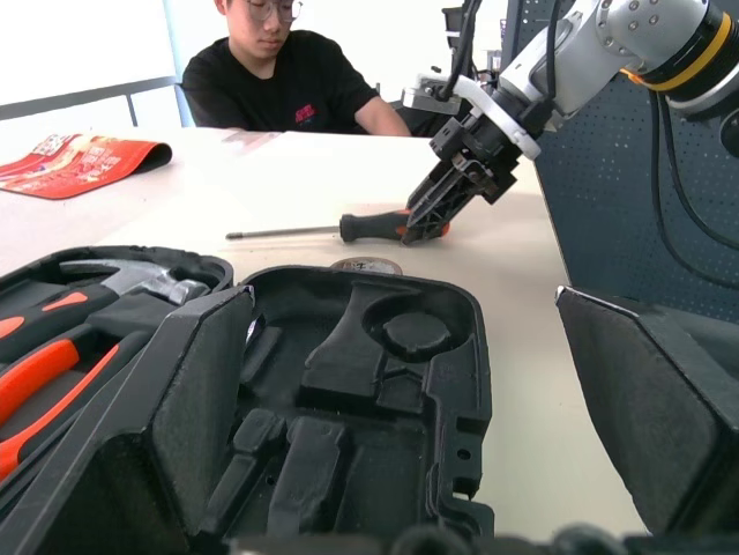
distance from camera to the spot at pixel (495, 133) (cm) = 30
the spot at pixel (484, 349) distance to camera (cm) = 21
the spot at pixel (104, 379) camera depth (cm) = 19
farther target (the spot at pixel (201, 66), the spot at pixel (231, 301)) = spot at pixel (201, 66)
